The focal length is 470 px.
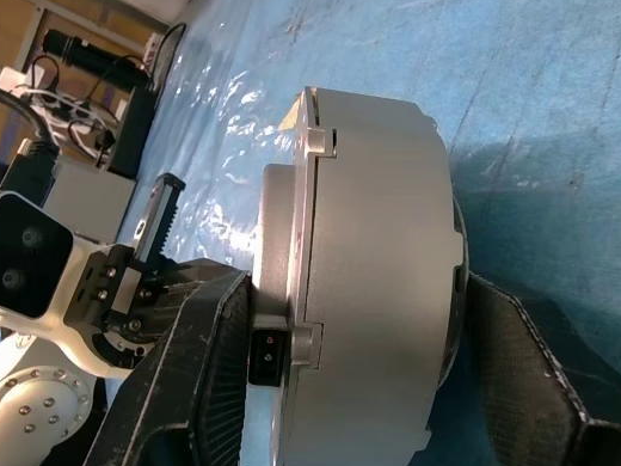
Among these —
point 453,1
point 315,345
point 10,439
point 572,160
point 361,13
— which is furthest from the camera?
point 10,439

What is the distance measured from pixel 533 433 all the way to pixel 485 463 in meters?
0.04

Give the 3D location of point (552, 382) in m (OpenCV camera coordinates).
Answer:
(0.033, 0.021, 0.065)

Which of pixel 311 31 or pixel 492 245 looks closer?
pixel 492 245

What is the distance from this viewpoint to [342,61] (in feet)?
0.78

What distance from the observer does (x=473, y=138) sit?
5.43 inches

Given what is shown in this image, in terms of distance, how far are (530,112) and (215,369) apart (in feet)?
0.34

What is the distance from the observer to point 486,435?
102mm

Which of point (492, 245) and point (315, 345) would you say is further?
point (492, 245)

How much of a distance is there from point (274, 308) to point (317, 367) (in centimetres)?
1.6

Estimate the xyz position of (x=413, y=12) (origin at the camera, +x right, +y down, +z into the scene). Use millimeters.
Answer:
(41, -88, 190)

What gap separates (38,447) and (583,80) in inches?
13.11

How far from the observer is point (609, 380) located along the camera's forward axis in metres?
0.06

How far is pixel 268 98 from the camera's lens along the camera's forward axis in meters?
0.32

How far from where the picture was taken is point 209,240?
1.078 feet

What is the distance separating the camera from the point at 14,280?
0.565 feet

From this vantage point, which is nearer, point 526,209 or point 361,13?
point 526,209

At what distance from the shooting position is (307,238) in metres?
0.08

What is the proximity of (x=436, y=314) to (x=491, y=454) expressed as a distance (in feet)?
0.13

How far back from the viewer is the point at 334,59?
9.69 inches

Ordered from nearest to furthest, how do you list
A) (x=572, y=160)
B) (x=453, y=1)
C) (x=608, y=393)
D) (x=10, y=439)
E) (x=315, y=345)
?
(x=608, y=393) → (x=315, y=345) → (x=572, y=160) → (x=453, y=1) → (x=10, y=439)

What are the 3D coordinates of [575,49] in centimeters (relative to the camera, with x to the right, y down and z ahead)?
(6.5, -4.5, 11.7)
